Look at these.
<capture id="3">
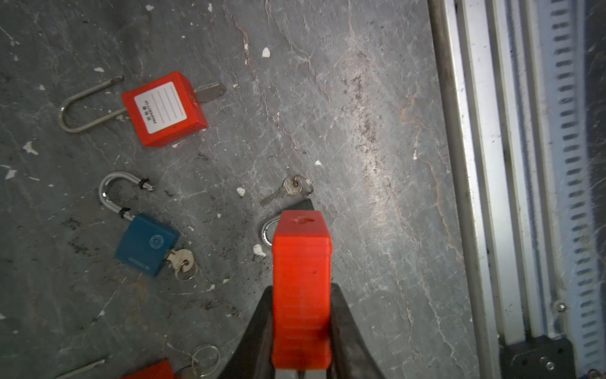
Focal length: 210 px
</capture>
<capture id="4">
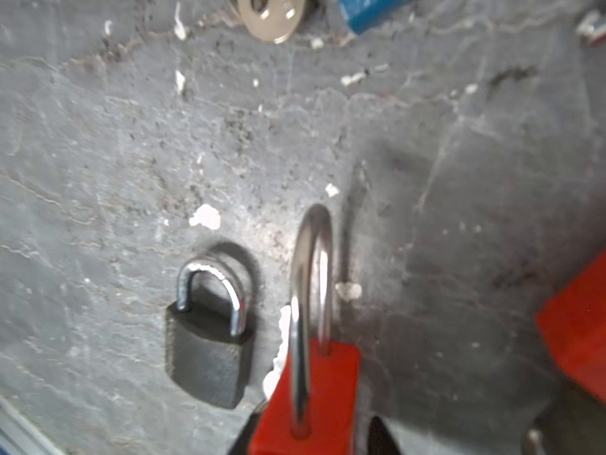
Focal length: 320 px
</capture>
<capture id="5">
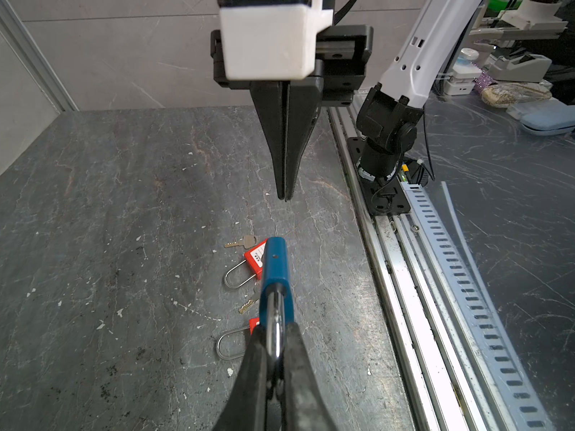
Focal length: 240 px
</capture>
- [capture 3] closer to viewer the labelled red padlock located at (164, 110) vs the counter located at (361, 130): The labelled red padlock.
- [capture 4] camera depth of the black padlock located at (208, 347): 0.106 m.
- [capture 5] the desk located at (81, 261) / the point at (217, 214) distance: 0.216 m.
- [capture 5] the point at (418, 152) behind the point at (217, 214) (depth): 0.097 m.
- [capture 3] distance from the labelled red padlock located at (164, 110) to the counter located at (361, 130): 0.159 m.
